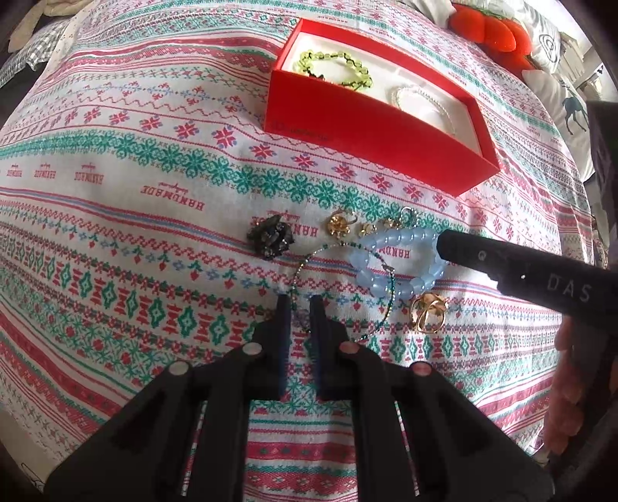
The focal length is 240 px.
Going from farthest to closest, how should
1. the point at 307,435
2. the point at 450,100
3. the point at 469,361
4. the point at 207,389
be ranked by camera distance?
the point at 450,100, the point at 469,361, the point at 307,435, the point at 207,389

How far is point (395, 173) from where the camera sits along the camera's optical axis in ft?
0.55

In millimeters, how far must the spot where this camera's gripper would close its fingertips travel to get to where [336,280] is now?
26

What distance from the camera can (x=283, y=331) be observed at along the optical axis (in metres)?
0.09

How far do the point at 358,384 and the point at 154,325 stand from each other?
103mm

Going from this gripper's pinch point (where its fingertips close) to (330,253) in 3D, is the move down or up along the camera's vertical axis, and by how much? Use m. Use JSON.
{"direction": "up", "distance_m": 0.028}

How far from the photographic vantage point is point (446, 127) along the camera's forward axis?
153 millimetres

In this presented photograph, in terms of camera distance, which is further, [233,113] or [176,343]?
[233,113]

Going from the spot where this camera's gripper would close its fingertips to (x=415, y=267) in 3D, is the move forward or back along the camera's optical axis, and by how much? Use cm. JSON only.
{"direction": "forward", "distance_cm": 2.1}

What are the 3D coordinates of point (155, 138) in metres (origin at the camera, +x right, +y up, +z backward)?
(-0.092, 0.068, -0.123)

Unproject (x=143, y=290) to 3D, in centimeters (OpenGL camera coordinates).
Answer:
(-8.4, -2.5, -10.7)

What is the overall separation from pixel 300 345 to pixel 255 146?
0.13 meters

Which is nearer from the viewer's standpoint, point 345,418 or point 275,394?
point 275,394

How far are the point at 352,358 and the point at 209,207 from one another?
0.11 metres

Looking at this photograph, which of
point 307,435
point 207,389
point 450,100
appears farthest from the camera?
point 450,100

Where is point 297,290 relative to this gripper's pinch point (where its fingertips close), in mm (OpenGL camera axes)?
(-1, 9, 0)

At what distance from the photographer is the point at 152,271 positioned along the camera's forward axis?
110 mm

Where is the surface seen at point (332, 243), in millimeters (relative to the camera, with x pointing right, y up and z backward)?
(20, 0, -142)

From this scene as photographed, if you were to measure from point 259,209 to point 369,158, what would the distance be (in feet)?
0.30

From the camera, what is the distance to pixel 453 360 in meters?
0.13

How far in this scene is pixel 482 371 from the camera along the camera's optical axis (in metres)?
0.12

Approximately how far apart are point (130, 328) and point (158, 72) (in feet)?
0.63

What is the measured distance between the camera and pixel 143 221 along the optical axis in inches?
4.48

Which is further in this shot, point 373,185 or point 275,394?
point 373,185

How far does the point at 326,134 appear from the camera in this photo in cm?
14.8

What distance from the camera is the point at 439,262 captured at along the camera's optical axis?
15.4 cm

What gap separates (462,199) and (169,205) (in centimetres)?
23.4
